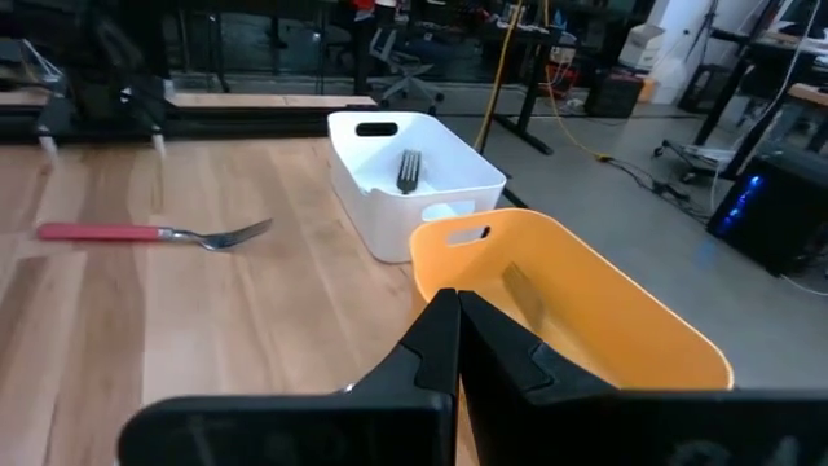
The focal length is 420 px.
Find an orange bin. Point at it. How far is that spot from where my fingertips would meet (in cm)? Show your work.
Where the fingertips would meet: pixel (462, 304), depth ≈ 10.9 cm
Orange bin: pixel (604, 324), depth ≈ 32.9 cm
Ahead = object depth − fingertip depth = 32.9 − 10.9 = 22.0 cm
Right of the fingertips ≈ 13.3 cm
Down from the fingertips ≈ 5.3 cm
Total distance = √(ahead² + right² + down²) = √(22.0² + 13.3² + 5.3²) = 26.2 cm
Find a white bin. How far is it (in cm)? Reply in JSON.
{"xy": [371, 168], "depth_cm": 54.3}
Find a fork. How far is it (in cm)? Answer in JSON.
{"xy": [53, 232], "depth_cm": 35.4}
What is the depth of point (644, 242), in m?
2.287
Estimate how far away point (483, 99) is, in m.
3.921
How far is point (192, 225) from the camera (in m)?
0.403
